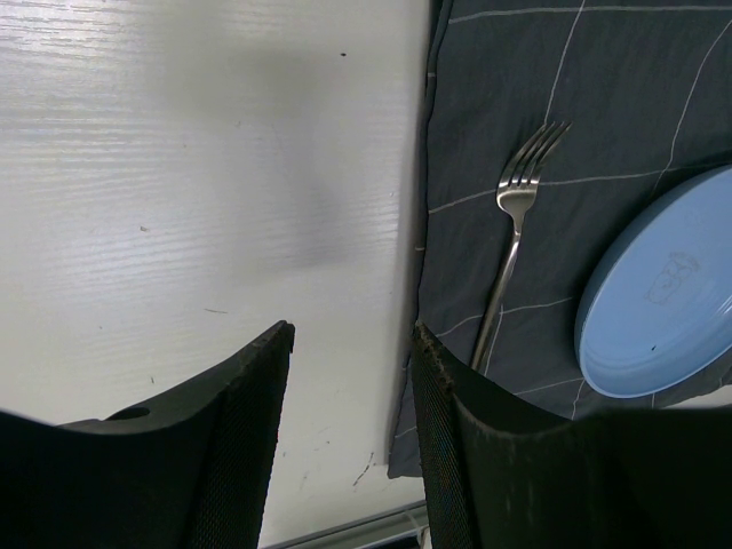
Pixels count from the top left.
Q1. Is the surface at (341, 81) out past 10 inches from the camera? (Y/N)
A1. N

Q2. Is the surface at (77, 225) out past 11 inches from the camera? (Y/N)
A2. N

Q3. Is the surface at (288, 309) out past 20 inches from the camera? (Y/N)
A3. N

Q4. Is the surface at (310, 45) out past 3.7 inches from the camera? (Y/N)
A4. Y

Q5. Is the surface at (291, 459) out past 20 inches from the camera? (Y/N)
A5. N

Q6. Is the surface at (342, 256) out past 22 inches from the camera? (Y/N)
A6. N

